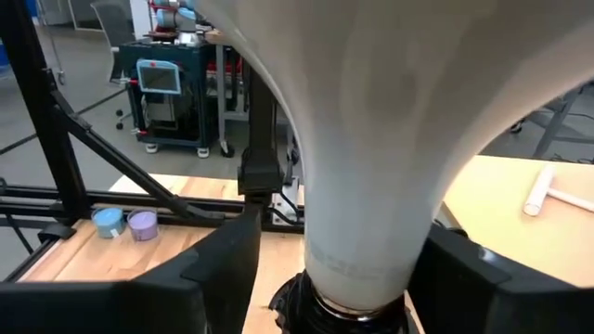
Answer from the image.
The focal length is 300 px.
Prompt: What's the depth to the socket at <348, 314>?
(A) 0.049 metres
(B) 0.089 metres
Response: (B) 0.089 metres

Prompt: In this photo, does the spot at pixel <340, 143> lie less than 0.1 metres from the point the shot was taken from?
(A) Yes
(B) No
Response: (A) Yes

